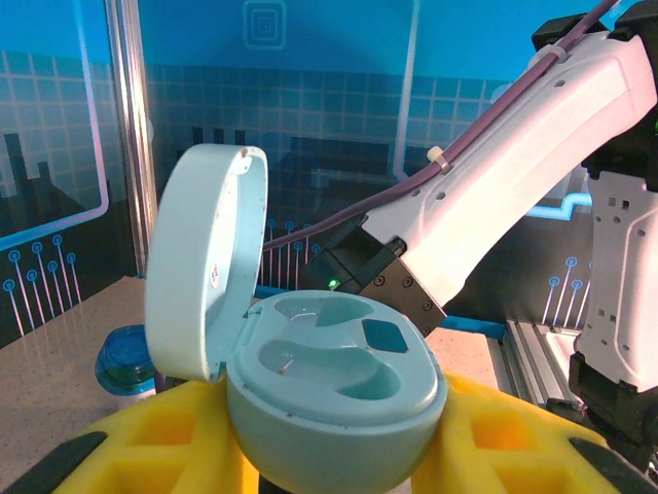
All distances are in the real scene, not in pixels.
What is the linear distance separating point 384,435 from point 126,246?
853mm

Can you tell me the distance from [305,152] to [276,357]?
66.4 cm

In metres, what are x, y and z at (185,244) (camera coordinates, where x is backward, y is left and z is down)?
(-0.064, 0.023, 0.000)

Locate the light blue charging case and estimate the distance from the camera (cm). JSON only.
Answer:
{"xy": [339, 407], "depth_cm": 6.2}

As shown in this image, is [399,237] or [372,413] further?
[399,237]

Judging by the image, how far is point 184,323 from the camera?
2.53 inches

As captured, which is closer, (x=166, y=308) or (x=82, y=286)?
(x=166, y=308)

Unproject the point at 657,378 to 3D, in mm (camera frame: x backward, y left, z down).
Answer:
(-349, -290, 116)

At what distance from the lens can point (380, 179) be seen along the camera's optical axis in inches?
27.46

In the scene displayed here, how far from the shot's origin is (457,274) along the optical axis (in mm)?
228

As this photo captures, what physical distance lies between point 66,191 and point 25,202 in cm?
7.1

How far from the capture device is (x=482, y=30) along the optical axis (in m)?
0.591

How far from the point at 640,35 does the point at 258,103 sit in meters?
0.584

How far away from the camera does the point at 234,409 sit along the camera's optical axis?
0.226 feet

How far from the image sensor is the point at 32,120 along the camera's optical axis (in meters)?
0.578

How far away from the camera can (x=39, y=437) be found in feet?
1.427

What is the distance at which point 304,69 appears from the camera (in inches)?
26.21
